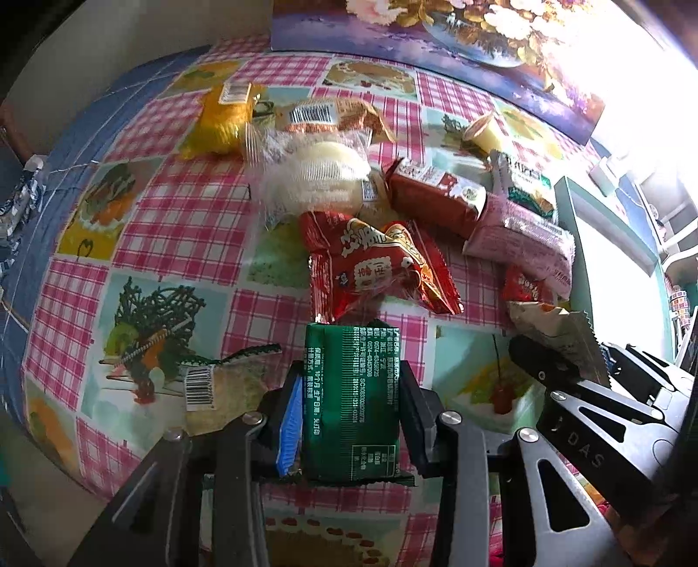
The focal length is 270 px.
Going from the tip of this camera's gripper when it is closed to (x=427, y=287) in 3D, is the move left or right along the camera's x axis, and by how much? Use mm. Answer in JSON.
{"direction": "right", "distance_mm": 40}

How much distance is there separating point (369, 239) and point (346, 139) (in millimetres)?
90

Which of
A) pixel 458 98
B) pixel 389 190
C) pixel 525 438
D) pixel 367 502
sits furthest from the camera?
pixel 458 98

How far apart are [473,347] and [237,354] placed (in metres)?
0.142

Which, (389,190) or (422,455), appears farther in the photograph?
(389,190)

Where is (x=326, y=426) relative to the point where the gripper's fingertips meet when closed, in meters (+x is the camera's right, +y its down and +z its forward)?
(-0.008, 0.016, -0.033)

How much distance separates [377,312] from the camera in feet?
0.524

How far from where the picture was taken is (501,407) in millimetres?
147

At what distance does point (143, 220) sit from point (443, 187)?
8.99 inches

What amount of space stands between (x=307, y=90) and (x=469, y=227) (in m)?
0.238

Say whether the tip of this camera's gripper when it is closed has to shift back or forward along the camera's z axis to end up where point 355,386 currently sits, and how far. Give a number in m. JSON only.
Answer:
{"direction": "back", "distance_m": 0.027}

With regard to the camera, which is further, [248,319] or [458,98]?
[458,98]

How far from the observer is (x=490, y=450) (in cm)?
6.5

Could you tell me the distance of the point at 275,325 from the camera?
0.496 feet

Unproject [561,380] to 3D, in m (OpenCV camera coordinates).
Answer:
(0.100, 0.038, 0.091)

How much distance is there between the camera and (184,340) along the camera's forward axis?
0.142m

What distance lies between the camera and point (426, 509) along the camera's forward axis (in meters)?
0.117

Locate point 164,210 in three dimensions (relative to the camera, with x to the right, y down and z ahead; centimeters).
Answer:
(-14.7, -7.2, 16.8)

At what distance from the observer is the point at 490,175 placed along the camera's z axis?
0.695 ft

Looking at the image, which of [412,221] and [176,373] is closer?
[176,373]

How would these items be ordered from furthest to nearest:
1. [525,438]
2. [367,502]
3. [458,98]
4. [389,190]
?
[458,98] → [389,190] → [367,502] → [525,438]

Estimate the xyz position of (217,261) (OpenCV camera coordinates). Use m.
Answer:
(-0.086, -0.025, 0.160)

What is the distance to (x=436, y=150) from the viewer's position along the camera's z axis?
0.212 meters

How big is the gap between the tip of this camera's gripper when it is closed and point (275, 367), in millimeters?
43

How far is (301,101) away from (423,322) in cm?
19.2

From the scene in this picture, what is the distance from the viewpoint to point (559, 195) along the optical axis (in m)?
0.200

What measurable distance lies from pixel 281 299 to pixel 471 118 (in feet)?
0.990
